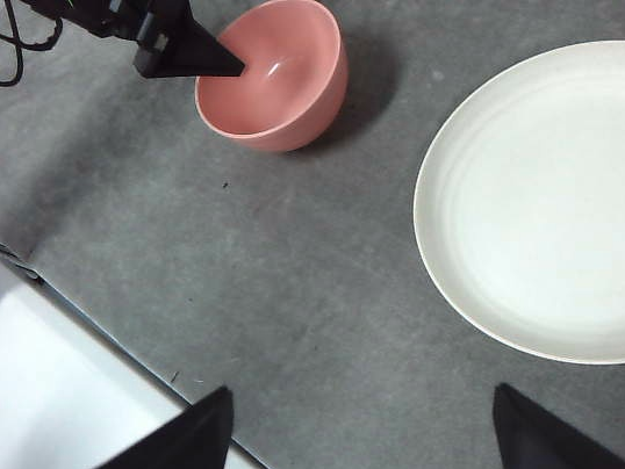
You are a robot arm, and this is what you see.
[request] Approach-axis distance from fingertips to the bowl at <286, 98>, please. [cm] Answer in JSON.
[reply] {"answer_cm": 34.7}
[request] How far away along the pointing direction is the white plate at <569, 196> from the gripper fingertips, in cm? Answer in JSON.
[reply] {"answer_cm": 21.0}
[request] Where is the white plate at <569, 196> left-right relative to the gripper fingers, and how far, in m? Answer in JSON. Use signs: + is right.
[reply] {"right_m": 0.126}
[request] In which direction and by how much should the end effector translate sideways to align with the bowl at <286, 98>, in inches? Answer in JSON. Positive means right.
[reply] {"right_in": -2.4}
